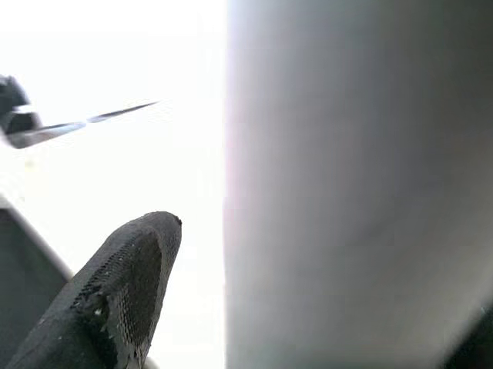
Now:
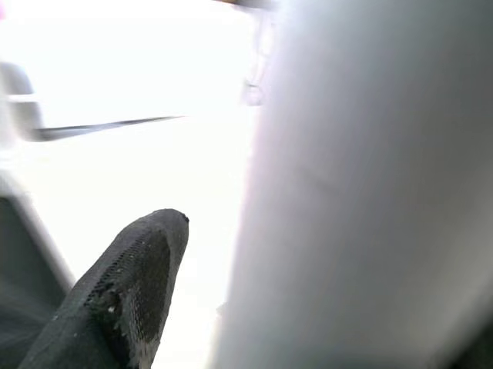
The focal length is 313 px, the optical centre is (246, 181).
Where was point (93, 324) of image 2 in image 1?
on the gripper
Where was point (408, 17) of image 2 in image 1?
out of view
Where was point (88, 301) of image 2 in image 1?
on the gripper
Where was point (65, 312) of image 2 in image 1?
on the gripper
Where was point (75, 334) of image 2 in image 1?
on the gripper
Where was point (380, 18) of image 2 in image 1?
out of view
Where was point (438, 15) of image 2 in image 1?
out of view
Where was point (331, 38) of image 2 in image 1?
out of view
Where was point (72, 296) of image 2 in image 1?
on the gripper
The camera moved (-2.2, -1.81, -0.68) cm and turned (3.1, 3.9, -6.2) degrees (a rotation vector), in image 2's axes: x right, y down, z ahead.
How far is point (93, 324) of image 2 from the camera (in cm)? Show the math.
Same point in image 1: it moves with the camera, so can't triangulate
Estimated depth ~ 5.6 cm
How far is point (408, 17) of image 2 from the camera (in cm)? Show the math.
Same point in image 1: out of view, so can't triangulate
Estimated depth ~ 7.5 cm
